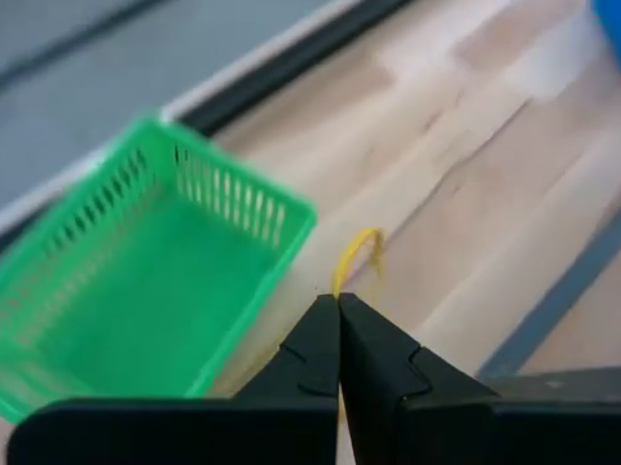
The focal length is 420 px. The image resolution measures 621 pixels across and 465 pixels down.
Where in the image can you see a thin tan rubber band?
[360,260]

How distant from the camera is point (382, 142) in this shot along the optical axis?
0.986 feet

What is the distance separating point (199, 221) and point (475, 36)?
27.2 cm

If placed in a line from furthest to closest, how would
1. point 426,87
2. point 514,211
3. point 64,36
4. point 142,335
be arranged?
point 64,36
point 426,87
point 514,211
point 142,335

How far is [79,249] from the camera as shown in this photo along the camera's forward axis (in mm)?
223

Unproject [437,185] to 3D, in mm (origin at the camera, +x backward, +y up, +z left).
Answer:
(-291, 32, -87)

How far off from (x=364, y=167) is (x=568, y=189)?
0.147 m

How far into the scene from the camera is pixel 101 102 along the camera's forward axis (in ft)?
4.004

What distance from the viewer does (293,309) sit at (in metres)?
0.249

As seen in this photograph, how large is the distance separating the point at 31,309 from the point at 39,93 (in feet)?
4.201

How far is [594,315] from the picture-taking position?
264 millimetres

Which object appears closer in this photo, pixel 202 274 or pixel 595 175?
pixel 202 274

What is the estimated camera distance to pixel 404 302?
0.841 feet

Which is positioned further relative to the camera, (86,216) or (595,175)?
(595,175)

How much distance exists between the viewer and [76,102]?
3.983ft

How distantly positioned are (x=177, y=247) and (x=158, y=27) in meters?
1.340

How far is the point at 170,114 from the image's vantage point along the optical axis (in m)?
0.278

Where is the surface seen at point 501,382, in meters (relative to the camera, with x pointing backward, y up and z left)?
(-0.242, -0.087, -0.110)

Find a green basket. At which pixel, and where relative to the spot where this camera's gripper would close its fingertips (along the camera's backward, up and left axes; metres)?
(130, 304), offset (-0.131, -0.022, 0.113)
